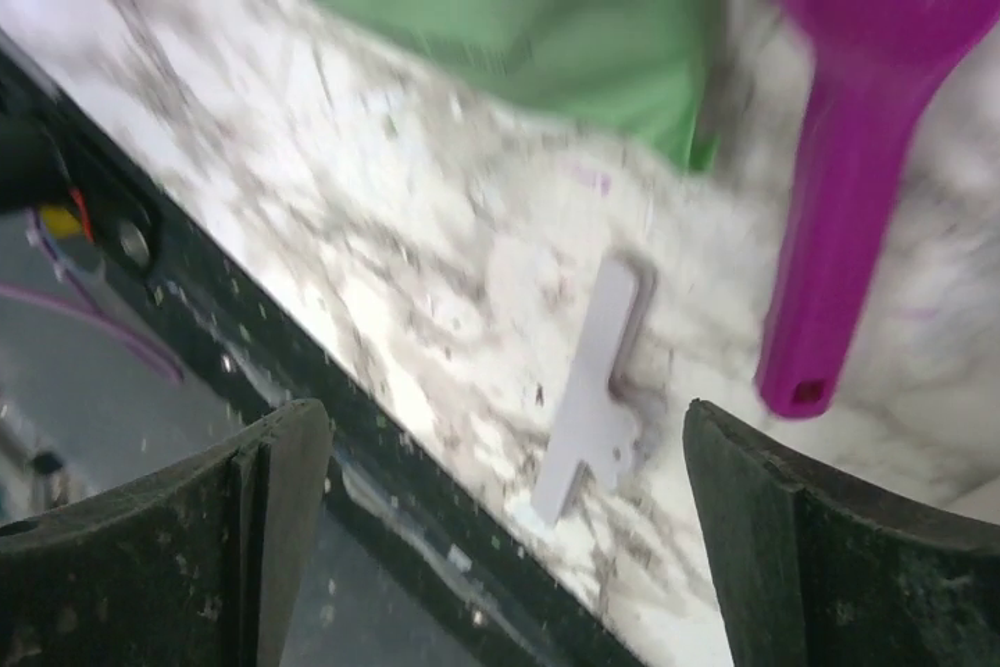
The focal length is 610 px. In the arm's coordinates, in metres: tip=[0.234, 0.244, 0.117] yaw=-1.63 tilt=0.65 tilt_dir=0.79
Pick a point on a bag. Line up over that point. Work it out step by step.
Bag: at (595, 61)
Spot straight below the gripper: (653, 277)
Gap right in the image ~ -0.008 m
Gap up in the image ~ 0.077 m
Image right, in the arm's axes = (cos(yaw), sin(yaw)) = (cos(-1.63), sin(-1.63)) = (-0.059, -0.998)
Image up, in the arm's axes = (-sin(yaw), cos(yaw)) = (0.998, -0.059)
Move = gap right * image right + gap up * image up = -0.008 * (-0.059, -0.998) + 0.077 * (0.998, -0.059) = (0.077, 0.003) m
New position = tip + move = (0.234, 0.244) + (0.077, 0.003) = (0.311, 0.247) m
Length of the move = sqrt(0.077**2 + 0.003**2) = 0.077 m
Lined up to begin with (within 0.02 m)? 0.077 >= 0.02, so no
